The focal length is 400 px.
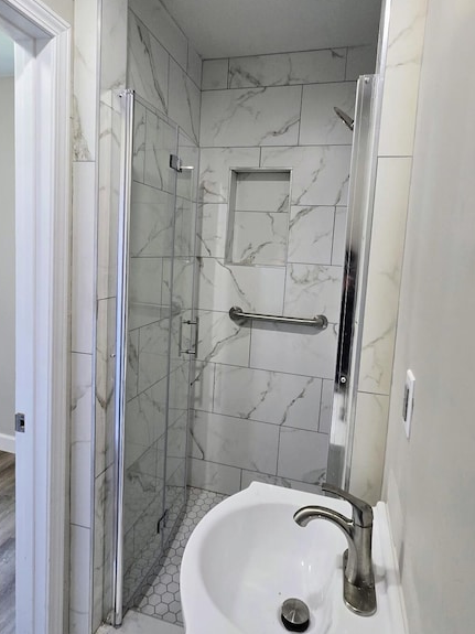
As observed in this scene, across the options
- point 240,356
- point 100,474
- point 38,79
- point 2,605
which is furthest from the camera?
point 240,356

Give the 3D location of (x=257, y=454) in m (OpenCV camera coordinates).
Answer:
(0.11, 0.77, 2.33)

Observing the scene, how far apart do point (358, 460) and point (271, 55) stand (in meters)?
1.96

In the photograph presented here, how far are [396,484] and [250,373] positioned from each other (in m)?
1.37

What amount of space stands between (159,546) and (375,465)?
1272mm

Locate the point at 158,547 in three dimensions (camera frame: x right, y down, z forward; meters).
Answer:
(-0.37, 1.06, 1.92)

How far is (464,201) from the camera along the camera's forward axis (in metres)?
0.55

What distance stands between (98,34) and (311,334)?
63.3 inches

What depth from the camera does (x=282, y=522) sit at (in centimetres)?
108

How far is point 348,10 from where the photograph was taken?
1.58 meters

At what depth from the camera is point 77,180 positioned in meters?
1.19

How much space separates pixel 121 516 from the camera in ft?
4.84

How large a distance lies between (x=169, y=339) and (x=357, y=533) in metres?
1.26

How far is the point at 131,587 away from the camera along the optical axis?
1.66 meters

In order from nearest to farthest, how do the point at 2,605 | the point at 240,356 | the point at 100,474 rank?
the point at 100,474 → the point at 2,605 → the point at 240,356

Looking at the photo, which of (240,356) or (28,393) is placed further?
(240,356)

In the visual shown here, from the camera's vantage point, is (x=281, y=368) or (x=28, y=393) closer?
(x=28, y=393)

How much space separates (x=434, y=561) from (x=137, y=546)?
1438 millimetres

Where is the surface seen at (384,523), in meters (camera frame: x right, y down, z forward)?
(0.35, 0.49, 1.00)

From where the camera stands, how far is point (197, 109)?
2.08m

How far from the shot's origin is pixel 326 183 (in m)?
2.02

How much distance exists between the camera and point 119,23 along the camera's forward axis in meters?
1.21

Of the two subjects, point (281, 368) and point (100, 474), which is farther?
point (281, 368)
